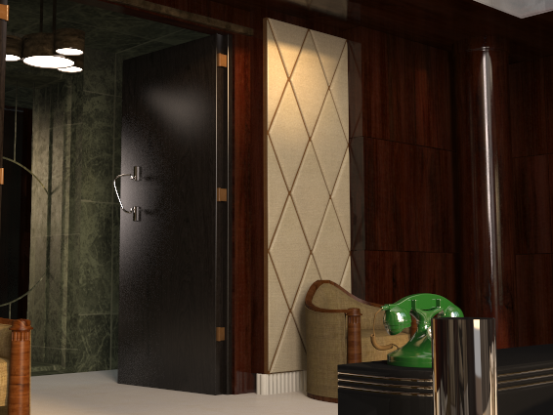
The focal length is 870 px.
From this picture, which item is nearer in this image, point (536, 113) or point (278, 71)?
point (278, 71)

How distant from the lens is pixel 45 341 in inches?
216

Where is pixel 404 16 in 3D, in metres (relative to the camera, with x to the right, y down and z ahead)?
(0.67, -1.01, 4.53)

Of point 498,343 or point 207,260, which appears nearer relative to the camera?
point 207,260

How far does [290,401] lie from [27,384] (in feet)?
4.86

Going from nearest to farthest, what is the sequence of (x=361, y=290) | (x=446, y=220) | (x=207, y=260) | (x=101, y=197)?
(x=207, y=260), (x=361, y=290), (x=446, y=220), (x=101, y=197)

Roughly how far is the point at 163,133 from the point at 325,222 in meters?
0.97

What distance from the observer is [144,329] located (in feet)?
15.0

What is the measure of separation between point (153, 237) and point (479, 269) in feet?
5.90

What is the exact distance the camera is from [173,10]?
4069 mm

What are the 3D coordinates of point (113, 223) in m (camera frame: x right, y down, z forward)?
(-1.03, 0.10, 5.51)

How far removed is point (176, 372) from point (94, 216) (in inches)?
56.8

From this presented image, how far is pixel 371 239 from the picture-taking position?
4625 millimetres

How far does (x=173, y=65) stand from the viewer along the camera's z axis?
454 centimetres

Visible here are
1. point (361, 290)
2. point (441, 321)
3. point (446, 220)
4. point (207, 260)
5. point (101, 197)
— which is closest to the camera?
point (441, 321)

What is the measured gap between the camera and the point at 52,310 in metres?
5.45

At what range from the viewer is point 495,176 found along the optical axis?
4.85 meters

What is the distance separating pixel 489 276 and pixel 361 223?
0.80 metres

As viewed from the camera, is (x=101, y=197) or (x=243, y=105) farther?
(x=101, y=197)

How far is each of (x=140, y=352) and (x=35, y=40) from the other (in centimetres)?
170

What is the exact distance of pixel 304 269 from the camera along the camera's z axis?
4.41 metres

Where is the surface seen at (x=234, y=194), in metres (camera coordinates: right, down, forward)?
(-0.21, -0.06, 4.29)

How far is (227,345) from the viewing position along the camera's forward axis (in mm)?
4218
